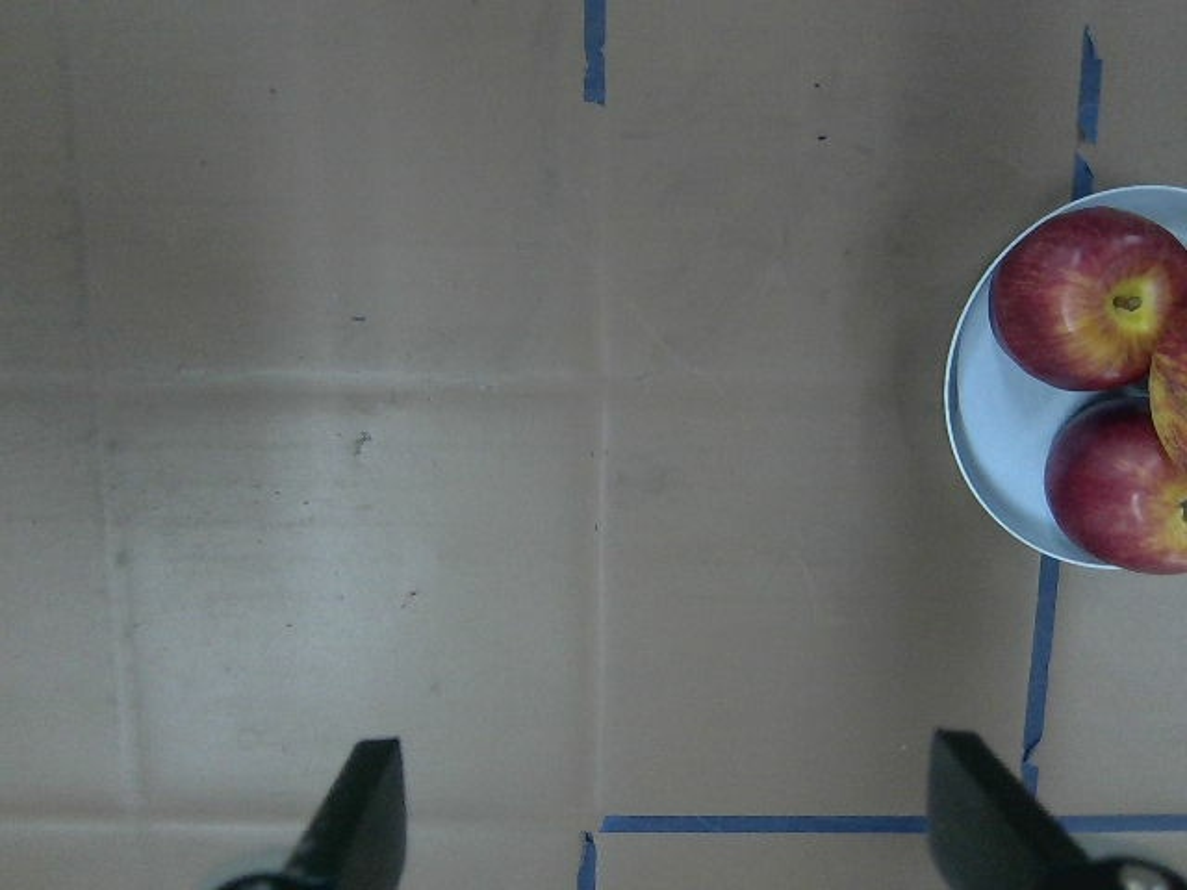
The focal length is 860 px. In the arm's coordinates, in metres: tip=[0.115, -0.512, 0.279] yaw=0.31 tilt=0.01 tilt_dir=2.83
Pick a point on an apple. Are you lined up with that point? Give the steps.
Apple: at (1085, 292)
Where the gripper would land: (626, 512)
Gap right in the image ≈ 0.185 m
Gap up in the image ≈ 0.099 m
Image right, in the arm's axes = (cos(yaw), sin(yaw)) = (cos(0.31), sin(0.31)) = (0.952, 0.305)
Image up, in the arm's axes = (-sin(yaw), cos(yaw)) = (-0.305, 0.952)
Move = gap right × image right + gap up × image up = 0.185 × (0.952, 0.305) + 0.099 × (-0.305, 0.952) = (0.146, 0.151) m
New position = tip + move = (0.115, -0.512) + (0.146, 0.151) = (0.261, -0.361) m
Distance to move = √(0.146² + 0.151²) = 0.210 m
Lined up (within 0.02 m)? 0.210 ≥ 0.02, so no
